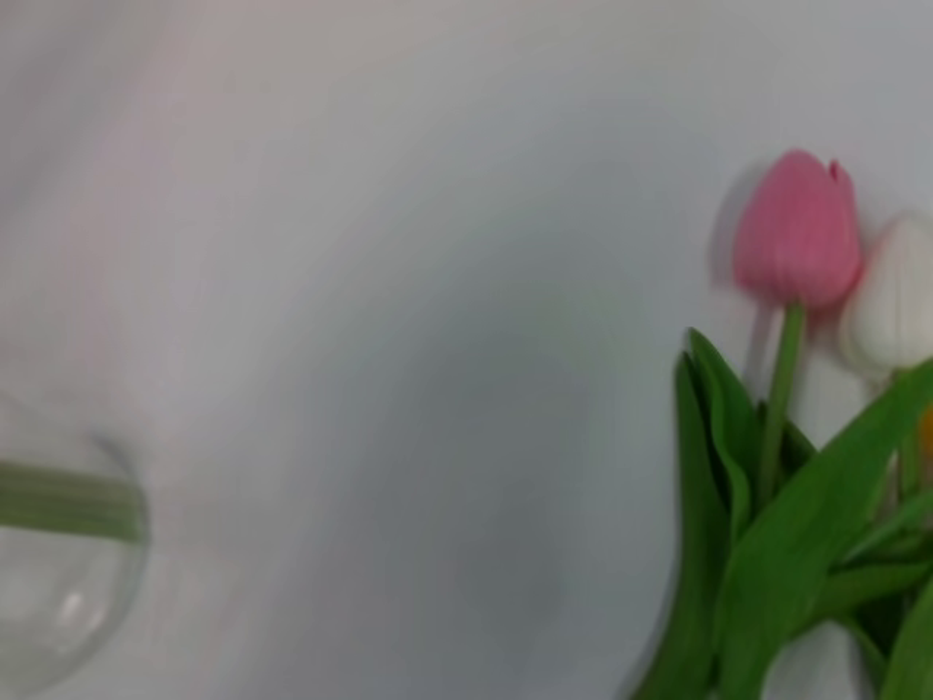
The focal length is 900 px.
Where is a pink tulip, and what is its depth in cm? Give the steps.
Position in the image: (798, 251)
Edges: (780, 304), (825, 168)
Apparent size = √((825 − 780)² + (304 − 168)²) = 143 px
True size ≈ 4.4 cm
Depth = focal length × true size / apparent size = 900 × 4.4 / 143 = 27.7 cm
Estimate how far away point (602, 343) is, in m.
0.297
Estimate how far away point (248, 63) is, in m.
0.337
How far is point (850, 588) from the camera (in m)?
0.242
